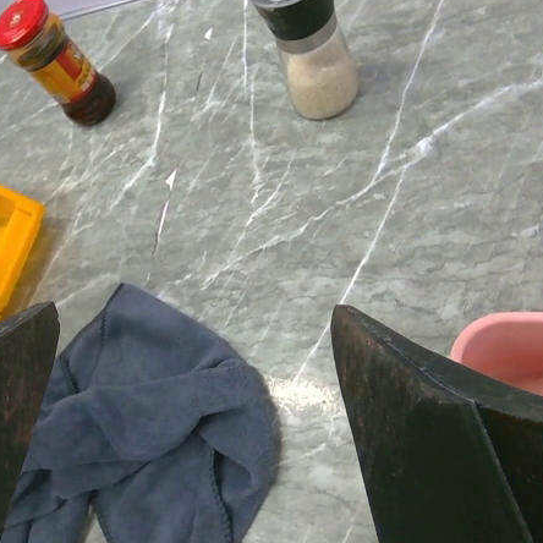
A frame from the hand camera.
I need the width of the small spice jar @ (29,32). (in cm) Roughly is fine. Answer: I'd put it at 5 cm.
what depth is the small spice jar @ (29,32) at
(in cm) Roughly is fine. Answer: Its depth is about 46 cm.
